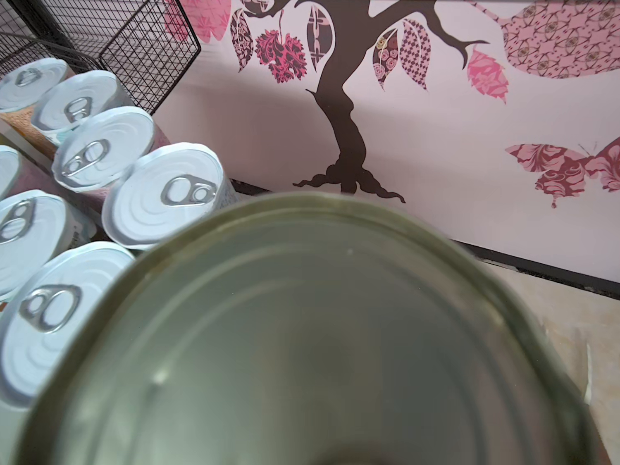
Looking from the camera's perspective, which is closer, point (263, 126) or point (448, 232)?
point (263, 126)

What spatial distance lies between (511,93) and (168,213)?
0.42 m

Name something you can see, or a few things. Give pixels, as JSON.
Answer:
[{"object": "dark-labelled can", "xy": [305, 354]}]

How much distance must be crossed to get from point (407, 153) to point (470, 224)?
0.649 feet

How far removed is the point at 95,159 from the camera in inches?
7.39

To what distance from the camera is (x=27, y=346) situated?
129mm

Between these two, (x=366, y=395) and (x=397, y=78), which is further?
(x=397, y=78)

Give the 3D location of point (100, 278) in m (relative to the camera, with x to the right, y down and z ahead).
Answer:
(-0.109, 0.022, 0.143)

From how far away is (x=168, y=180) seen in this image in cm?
17.0

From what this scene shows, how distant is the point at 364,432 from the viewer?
13.0cm

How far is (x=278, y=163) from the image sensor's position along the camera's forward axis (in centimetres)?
63.0

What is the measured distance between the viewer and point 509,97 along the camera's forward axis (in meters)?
0.36

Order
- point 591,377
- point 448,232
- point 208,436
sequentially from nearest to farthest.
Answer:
1. point 208,436
2. point 591,377
3. point 448,232

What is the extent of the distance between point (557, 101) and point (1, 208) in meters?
0.55

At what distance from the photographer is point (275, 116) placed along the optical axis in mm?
524

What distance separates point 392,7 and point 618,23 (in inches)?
8.52

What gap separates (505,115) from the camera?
1.244 ft

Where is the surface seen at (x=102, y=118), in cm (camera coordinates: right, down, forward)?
(-16.0, -8.2, 20.8)
